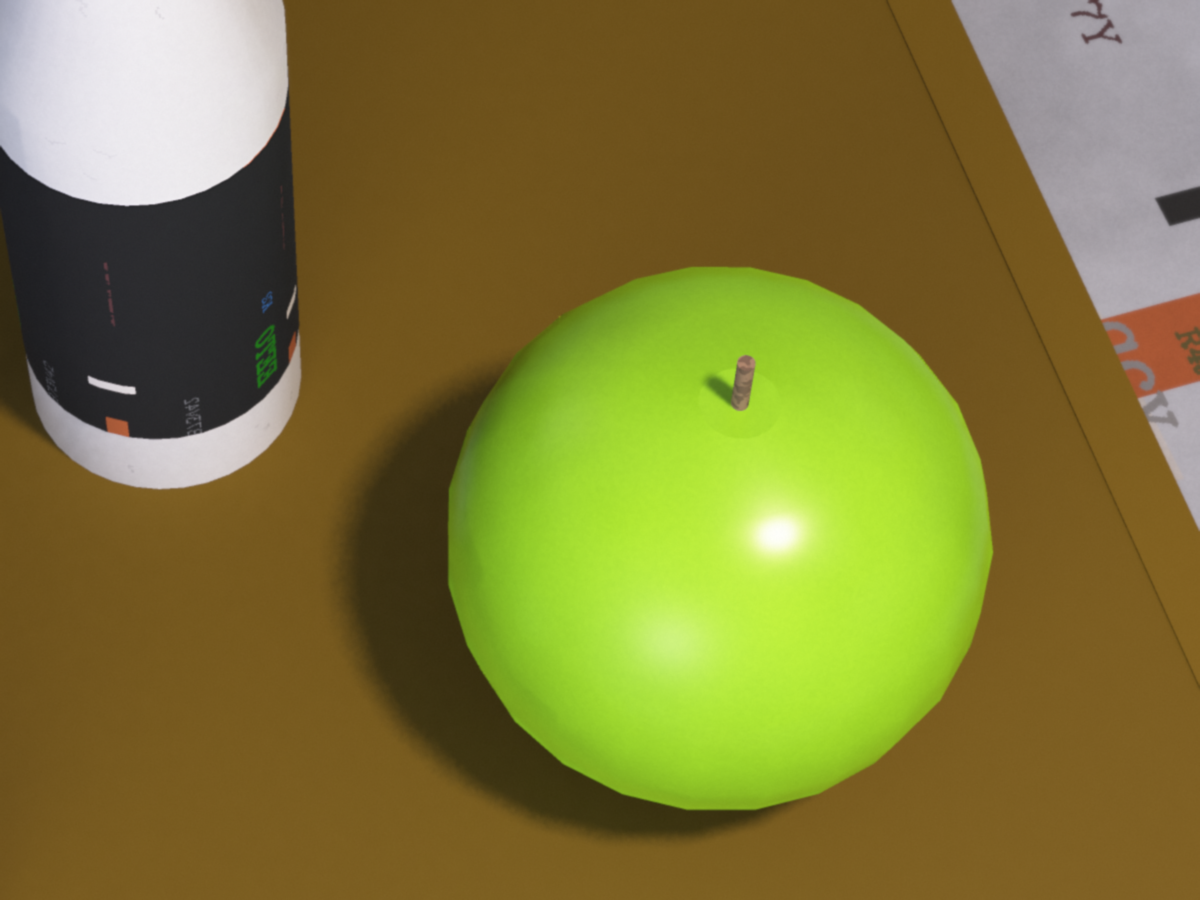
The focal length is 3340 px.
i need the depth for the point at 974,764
515 mm

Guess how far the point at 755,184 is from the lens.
571 mm

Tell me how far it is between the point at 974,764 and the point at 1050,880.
22 mm

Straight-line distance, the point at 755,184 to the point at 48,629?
144 mm

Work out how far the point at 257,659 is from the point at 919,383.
115 mm

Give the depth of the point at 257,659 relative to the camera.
518 mm

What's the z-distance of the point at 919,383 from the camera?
475 mm

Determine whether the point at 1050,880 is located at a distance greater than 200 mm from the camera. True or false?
true

